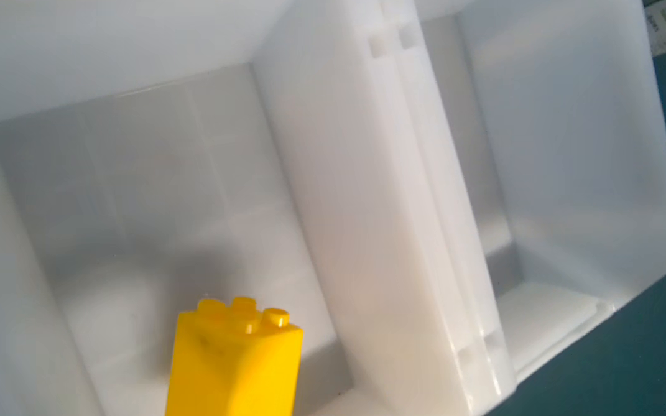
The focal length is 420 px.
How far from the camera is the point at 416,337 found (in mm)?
138

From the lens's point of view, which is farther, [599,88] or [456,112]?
[456,112]

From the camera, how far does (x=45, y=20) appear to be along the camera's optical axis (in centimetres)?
9.6

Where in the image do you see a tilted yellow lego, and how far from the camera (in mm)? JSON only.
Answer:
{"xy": [234, 384], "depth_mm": 129}

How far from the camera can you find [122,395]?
0.150 meters

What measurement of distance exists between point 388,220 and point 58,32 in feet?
0.331

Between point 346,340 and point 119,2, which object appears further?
point 346,340

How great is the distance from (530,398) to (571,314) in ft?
0.226

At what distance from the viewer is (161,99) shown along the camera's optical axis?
6.34 inches

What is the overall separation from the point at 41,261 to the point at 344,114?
115 mm

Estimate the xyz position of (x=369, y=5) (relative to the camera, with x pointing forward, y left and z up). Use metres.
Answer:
(0.115, -0.010, 0.051)

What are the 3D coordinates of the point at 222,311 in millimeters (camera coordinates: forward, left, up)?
(144, 39, -34)

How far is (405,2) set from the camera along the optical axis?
4.74 inches

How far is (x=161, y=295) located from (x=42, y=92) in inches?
3.05

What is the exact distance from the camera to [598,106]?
0.604ft

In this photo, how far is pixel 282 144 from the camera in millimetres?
174

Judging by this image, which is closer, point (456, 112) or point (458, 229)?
point (458, 229)

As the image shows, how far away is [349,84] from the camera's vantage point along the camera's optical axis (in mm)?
121
